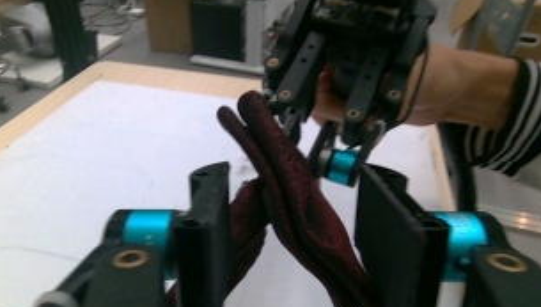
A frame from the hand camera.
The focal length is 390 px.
* **distance from camera to pixel column 524, row 96:** 271 mm
* **distance from camera to pixel column 196, row 123:** 517 mm
* **distance from camera to pixel column 125, row 121:** 513 mm
* **distance from camera to pixel column 419, row 297:** 74 mm
* **distance from camera to pixel column 509, row 23:** 1280 mm
* **distance from camera to pixel column 371, row 126:** 187 mm
* **real distance pixel column 125, row 121 to pixel column 419, row 297:** 498 mm
